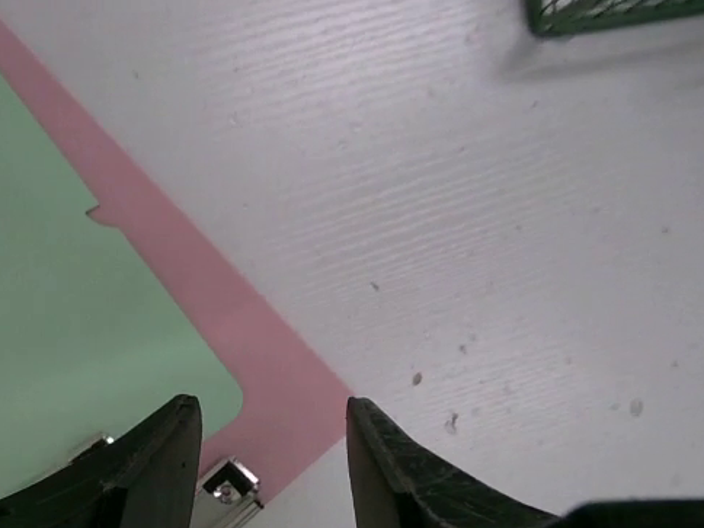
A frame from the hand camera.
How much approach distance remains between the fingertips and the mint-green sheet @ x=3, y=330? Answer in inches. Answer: That'd be 2.9 in.
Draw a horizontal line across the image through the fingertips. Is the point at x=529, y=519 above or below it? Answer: The point at x=529, y=519 appears below the fingertips in the image.
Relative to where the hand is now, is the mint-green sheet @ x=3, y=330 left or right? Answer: Left for the mint-green sheet @ x=3, y=330.
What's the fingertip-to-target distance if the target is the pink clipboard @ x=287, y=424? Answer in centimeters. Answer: Looks like 10.8 cm.
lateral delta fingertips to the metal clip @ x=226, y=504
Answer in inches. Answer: Best guess: 1.0 in to the left.
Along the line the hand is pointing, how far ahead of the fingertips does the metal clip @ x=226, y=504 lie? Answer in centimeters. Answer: Close to 2.6 cm.
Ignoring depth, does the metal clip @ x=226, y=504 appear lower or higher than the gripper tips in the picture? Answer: The metal clip @ x=226, y=504 is lower in the picture.
